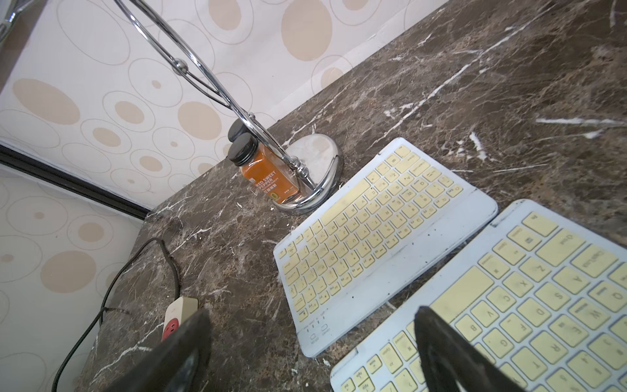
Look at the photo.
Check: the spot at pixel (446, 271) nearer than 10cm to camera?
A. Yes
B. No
B.
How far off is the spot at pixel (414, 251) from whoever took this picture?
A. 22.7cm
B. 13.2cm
A.
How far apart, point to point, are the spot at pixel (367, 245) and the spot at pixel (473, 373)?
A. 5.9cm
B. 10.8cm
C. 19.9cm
C.
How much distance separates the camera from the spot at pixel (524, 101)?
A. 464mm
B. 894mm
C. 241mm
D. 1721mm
C.
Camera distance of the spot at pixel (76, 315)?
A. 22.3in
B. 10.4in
A.
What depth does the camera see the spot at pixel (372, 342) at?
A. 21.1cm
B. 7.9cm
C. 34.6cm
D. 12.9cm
A.
